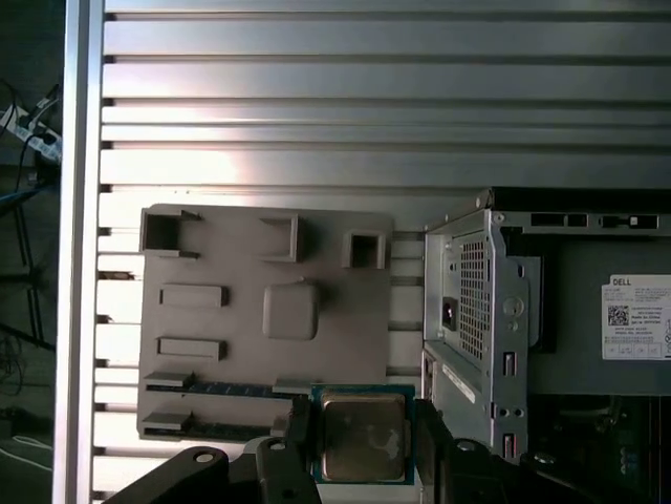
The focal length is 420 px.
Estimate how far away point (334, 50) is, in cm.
37.2
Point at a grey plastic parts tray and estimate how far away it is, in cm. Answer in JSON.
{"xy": [266, 299], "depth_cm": 22.6}
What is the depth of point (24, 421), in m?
1.222
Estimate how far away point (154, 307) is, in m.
0.365
